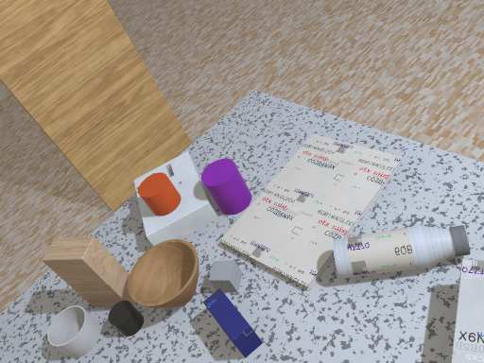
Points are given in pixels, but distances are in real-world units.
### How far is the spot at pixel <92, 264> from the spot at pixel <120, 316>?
2.9 in.

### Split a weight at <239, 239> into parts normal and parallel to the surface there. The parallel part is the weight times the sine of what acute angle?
0 degrees.

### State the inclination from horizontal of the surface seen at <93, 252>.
90 degrees.

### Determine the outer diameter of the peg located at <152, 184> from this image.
1.8 in.

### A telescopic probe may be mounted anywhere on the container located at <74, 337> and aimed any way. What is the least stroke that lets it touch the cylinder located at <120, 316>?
1.1 in.

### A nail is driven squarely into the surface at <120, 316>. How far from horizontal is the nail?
89 degrees.

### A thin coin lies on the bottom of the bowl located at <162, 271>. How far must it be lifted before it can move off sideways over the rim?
1.7 in.

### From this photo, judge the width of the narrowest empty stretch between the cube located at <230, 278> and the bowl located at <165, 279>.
0.5 in.

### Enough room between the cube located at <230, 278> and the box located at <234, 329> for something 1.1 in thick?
No.

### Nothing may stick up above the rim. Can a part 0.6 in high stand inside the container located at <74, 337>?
Yes.

